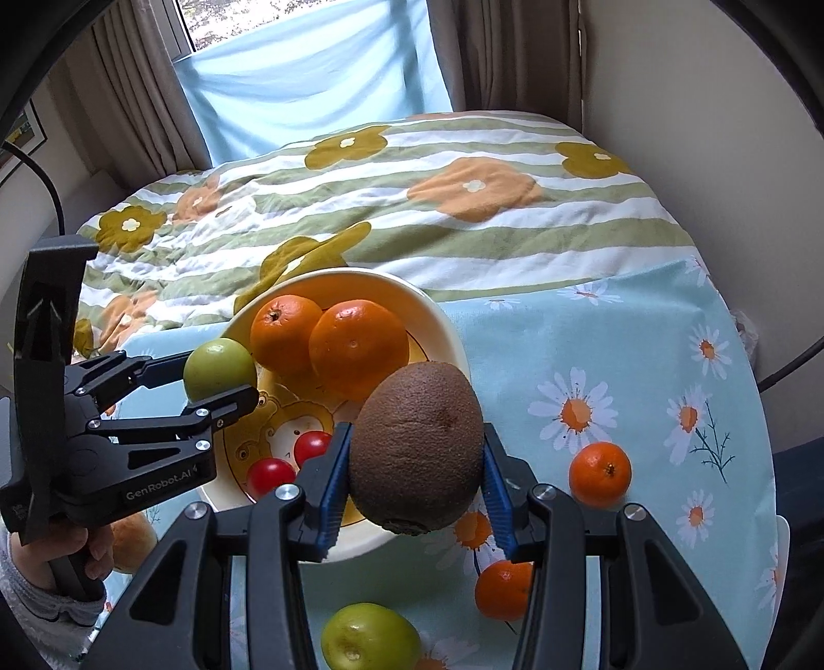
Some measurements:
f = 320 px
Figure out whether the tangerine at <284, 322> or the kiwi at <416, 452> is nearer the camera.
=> kiwi
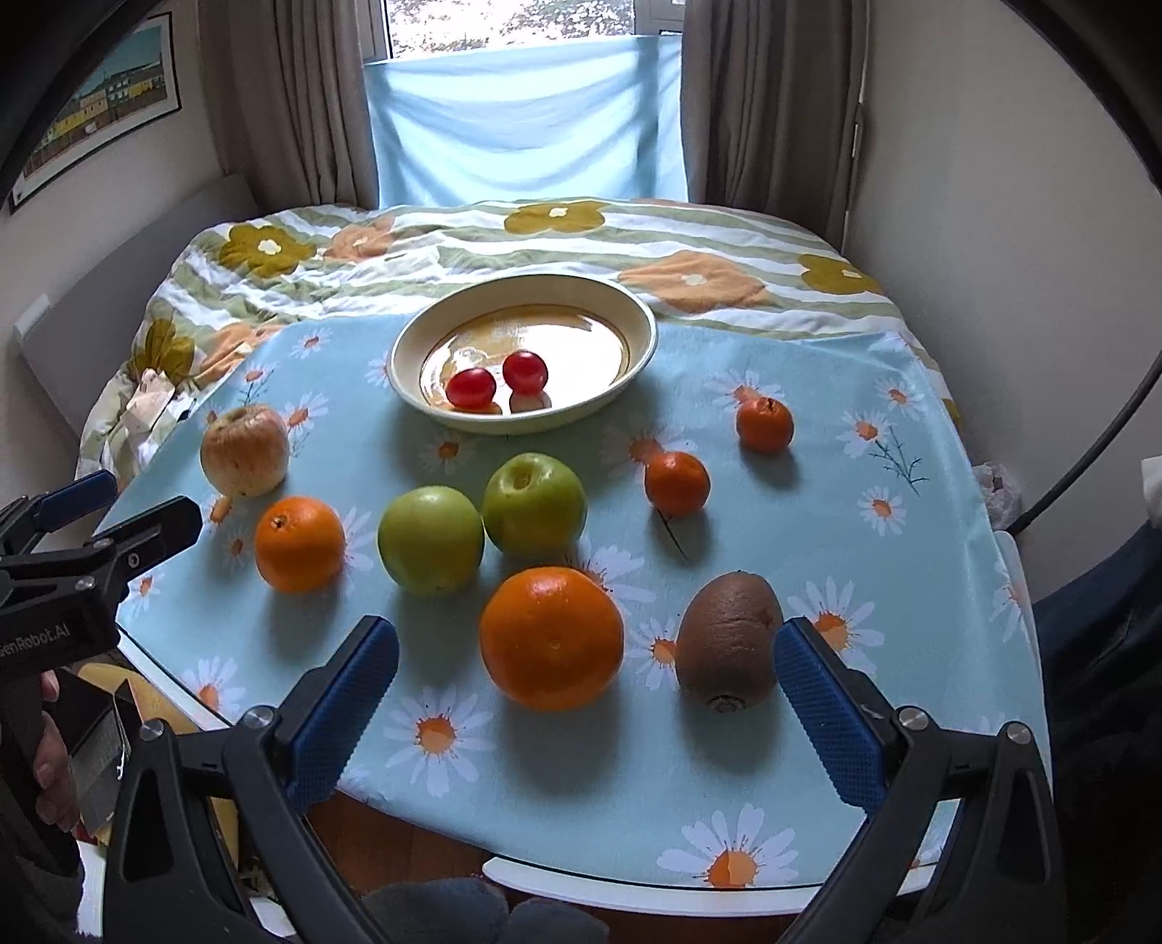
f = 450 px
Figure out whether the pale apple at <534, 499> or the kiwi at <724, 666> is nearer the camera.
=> kiwi
